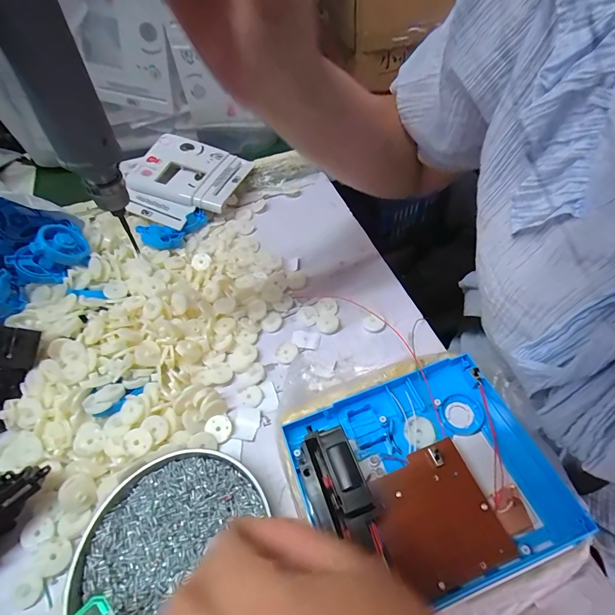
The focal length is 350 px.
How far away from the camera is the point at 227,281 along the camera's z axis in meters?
0.392

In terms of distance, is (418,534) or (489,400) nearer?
(418,534)

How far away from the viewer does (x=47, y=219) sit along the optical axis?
41.8 centimetres

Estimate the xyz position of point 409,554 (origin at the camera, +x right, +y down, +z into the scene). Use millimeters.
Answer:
(63, 153, 216)

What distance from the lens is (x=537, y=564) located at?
0.671ft

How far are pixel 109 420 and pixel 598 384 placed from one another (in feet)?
1.127

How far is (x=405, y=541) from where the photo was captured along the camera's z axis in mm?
220

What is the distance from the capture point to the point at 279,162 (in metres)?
0.547

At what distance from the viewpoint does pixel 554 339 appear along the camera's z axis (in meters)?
0.203

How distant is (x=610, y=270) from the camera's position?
17.4 cm

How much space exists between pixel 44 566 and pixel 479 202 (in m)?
0.408

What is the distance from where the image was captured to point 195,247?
43.9 centimetres

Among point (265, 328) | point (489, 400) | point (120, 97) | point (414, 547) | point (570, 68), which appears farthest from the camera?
point (120, 97)

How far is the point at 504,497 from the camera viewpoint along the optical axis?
0.766ft

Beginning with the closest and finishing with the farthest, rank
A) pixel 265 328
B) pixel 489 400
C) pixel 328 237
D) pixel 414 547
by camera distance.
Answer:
pixel 414 547
pixel 489 400
pixel 265 328
pixel 328 237

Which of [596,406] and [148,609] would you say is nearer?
[596,406]

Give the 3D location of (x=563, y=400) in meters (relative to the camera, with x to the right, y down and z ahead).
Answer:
(0.152, 0.055, 0.207)

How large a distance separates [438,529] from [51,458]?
1.006ft

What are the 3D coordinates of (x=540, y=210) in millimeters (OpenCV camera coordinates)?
(137, -57, 205)

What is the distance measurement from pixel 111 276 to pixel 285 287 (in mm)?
192

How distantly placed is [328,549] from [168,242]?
37.2 centimetres

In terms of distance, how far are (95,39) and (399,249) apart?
0.849m
